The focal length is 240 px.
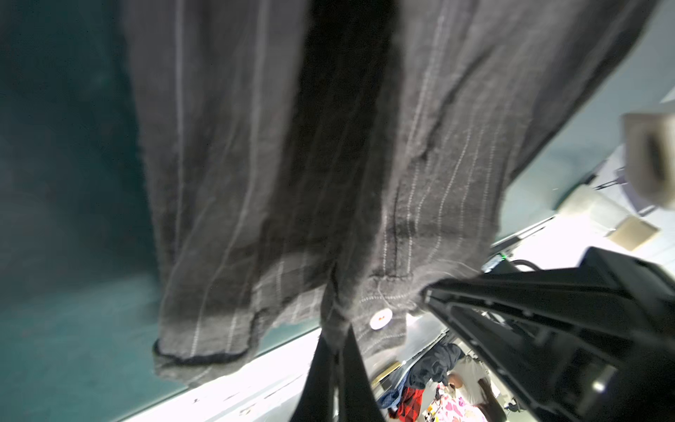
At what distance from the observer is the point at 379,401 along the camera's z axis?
84.7 centimetres

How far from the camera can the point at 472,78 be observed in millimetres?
64

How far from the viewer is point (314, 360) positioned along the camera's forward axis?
0.08 meters

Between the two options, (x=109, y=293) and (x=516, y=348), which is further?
(x=516, y=348)

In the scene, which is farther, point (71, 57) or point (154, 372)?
point (154, 372)

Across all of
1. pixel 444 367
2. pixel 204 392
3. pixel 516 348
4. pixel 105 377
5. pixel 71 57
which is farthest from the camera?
pixel 444 367

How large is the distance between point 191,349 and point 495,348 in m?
0.15

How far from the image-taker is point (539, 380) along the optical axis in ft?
0.37

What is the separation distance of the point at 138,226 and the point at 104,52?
0.04 metres

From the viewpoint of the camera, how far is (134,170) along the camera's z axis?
5.7 cm

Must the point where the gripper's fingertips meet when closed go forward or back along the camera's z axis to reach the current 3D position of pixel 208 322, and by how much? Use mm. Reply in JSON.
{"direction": "back", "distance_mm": 18}

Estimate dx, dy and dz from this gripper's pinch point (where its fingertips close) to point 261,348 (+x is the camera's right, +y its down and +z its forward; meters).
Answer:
(-0.046, 0.035, 0.057)

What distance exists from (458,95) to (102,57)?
0.262 feet

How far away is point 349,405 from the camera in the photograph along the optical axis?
0.199ft

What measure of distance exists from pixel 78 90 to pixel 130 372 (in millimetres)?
111

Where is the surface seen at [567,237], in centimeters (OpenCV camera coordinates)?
(46.1, 5.8, 46.5)

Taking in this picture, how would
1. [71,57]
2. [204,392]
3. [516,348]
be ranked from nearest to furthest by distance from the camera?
[71,57], [516,348], [204,392]

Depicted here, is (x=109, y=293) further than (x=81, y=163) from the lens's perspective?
Yes

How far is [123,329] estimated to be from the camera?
8.5 cm

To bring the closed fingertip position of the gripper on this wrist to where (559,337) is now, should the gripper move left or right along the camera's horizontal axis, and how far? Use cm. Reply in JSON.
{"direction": "right", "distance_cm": 11.6}

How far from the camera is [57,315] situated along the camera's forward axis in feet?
0.23

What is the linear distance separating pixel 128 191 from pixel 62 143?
0.048 feet

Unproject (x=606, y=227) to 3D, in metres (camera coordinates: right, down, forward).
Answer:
(0.450, 0.033, 0.389)

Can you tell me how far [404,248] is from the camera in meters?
0.11

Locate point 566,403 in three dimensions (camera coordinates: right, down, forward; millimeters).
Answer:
(105, 83, 106)

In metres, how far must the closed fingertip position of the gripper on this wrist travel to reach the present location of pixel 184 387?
0.10
